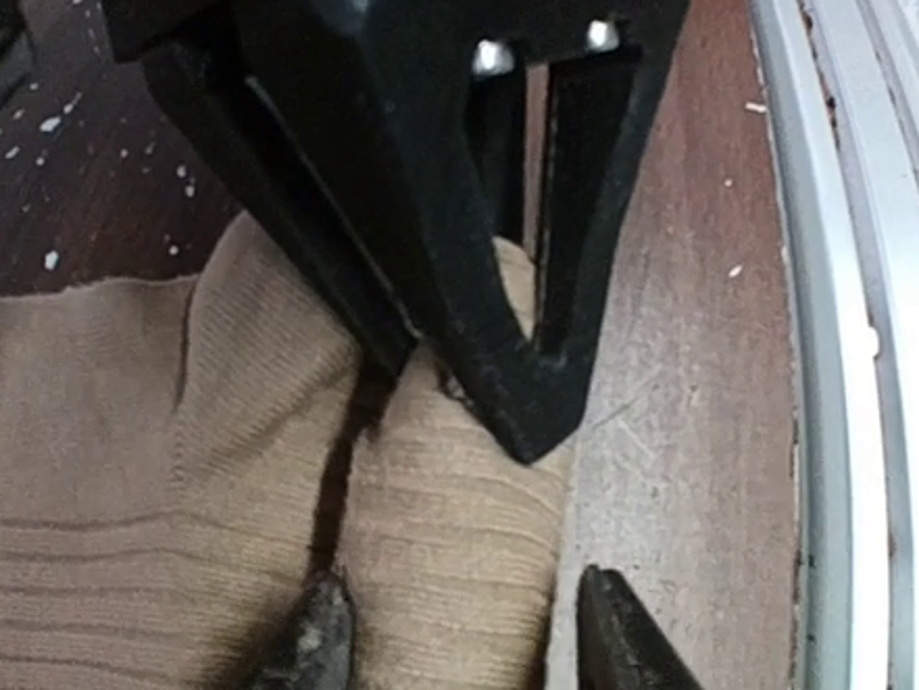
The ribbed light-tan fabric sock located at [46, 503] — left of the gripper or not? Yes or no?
yes
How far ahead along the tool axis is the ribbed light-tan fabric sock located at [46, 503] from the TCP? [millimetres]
13 millimetres or so.
